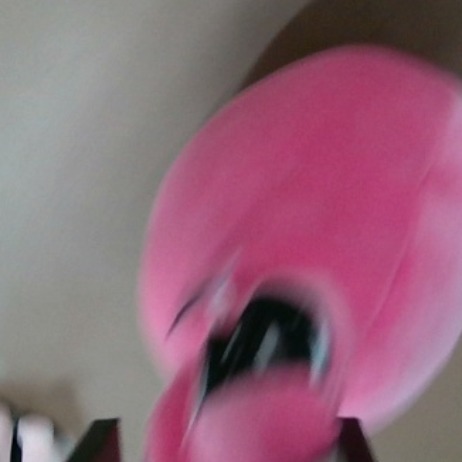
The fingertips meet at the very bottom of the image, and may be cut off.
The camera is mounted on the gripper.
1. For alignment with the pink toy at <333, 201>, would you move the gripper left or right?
right
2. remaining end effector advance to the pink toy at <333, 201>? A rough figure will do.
about 2 cm
